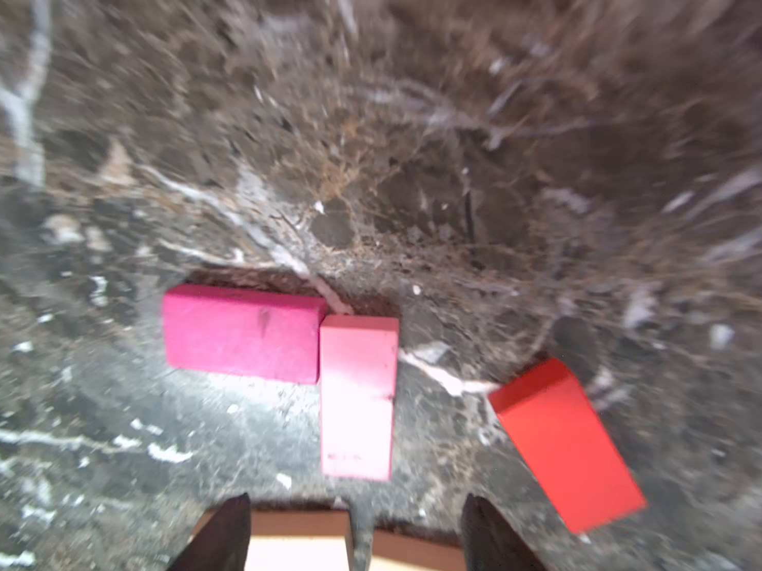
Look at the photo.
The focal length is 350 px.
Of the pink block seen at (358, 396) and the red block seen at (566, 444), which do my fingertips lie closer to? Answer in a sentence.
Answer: Between the red block seen at (566, 444) and the pink block seen at (358, 396), the end-of-arm tool is nearest to the pink block.
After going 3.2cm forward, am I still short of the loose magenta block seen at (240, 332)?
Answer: yep
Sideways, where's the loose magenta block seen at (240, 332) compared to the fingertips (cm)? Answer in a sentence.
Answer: For the fingers to line up with the loose magenta block seen at (240, 332), the hand should shift 4.3cm to the left.
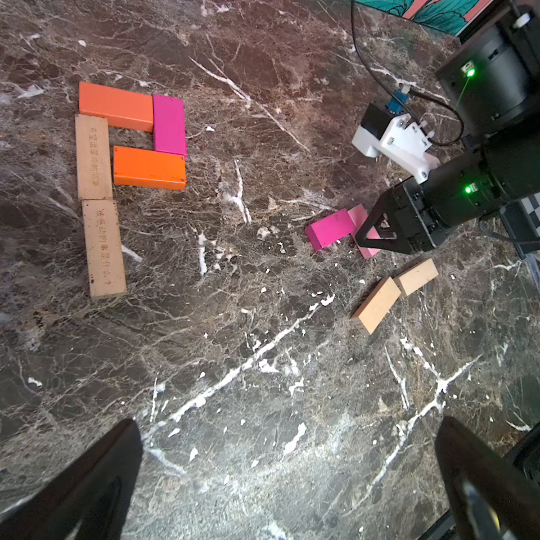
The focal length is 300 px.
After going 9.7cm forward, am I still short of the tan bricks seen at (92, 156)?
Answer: yep
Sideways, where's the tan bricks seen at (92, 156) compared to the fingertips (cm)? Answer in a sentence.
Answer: For the fingers to line up with the tan bricks seen at (92, 156), the hand should shift 16.3cm to the left.
